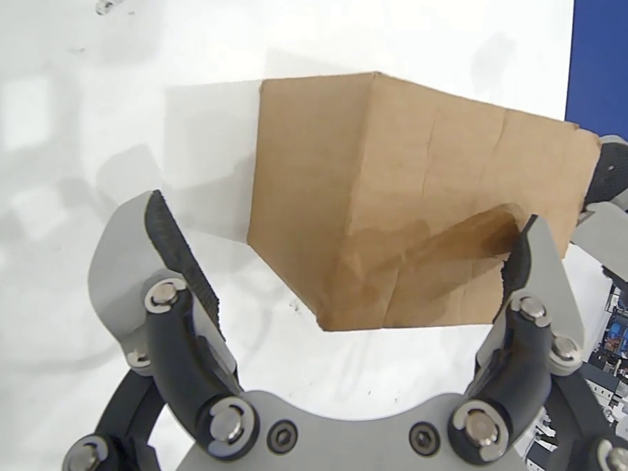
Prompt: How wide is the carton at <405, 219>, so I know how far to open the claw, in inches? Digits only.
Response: 3.2

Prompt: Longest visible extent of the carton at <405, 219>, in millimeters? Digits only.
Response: 144

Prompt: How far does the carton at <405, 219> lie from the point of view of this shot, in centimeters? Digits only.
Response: 10.7

